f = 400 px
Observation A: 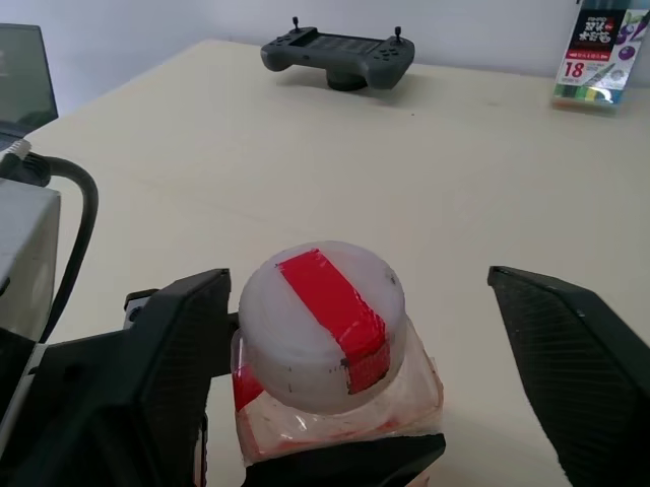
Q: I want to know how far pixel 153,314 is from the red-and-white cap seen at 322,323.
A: About 3.3 centimetres, straight-line.
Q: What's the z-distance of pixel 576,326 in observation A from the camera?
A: Around 7.0 centimetres.
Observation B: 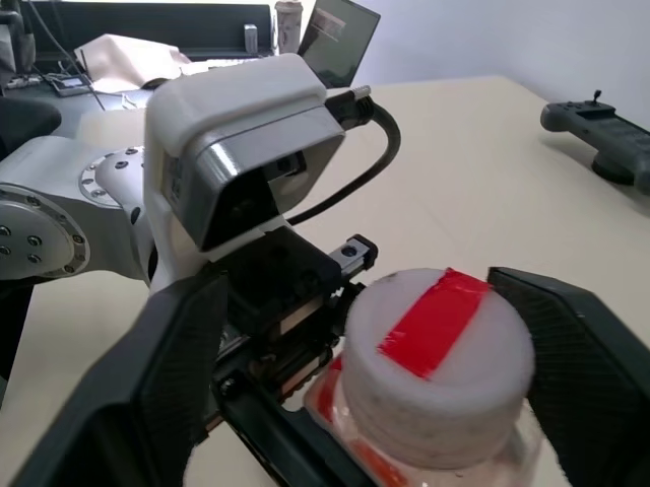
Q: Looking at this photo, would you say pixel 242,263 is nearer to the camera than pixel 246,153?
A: no
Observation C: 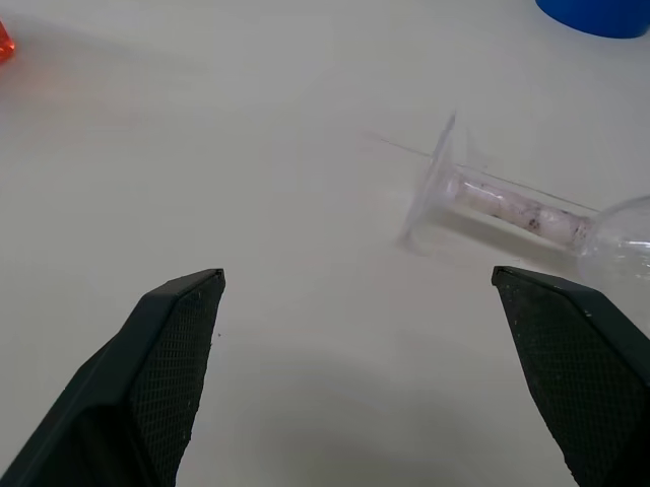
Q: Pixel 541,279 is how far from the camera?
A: About 8.5 centimetres.
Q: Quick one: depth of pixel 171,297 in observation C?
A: 7.5 centimetres or so.
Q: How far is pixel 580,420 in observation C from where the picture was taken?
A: Maybe 6.9 centimetres.
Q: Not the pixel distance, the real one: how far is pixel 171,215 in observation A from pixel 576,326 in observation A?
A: Looks like 38.3 centimetres.
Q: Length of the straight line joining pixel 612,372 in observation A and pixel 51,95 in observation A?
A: It's about 105.4 centimetres.
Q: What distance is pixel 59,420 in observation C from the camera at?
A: 5.5 centimetres or so.
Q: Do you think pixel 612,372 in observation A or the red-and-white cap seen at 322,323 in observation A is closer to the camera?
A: It looks like pixel 612,372 in observation A is nearer.
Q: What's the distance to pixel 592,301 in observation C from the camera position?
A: Pixel 592,301 in observation C sits about 7.3 centimetres away.
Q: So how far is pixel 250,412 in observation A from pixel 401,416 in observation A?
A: Roughly 3.7 centimetres.
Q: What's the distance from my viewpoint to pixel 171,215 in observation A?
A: It's roughly 39.7 centimetres from the lens.
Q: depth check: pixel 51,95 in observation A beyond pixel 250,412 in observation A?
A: yes
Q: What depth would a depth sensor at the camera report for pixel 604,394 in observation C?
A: Approximately 6.4 centimetres.
